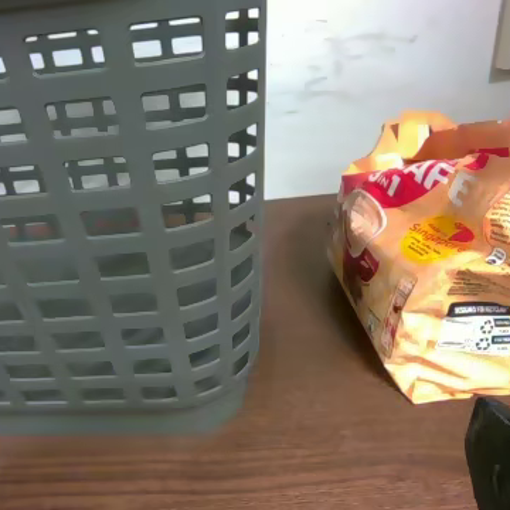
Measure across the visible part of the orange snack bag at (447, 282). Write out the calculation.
True size ≈ 18.4 cm
Edges: (427, 402), (475, 123)
Size in pixels = √((475 - 427)² + (402 - 123)²) = 283 px
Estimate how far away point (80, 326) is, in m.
0.227
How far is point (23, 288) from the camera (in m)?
0.211
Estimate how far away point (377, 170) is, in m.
0.361
